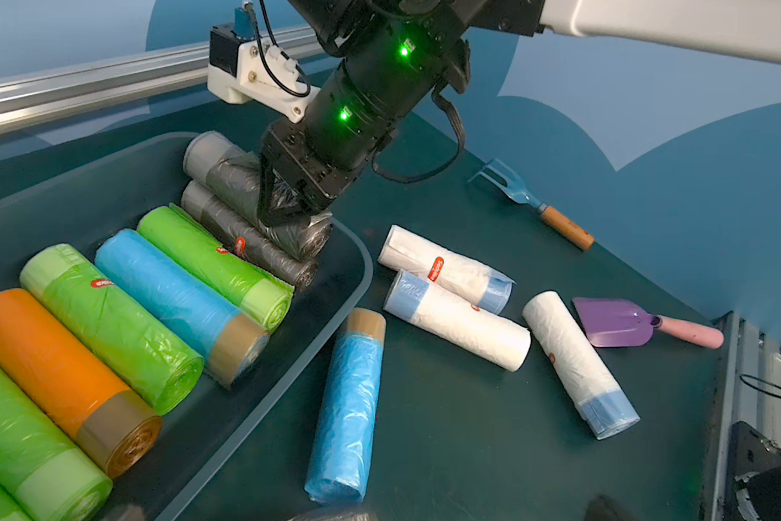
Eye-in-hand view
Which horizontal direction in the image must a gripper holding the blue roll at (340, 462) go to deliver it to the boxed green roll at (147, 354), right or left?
left
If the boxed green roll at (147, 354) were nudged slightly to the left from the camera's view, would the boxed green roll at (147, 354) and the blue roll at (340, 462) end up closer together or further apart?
further apart
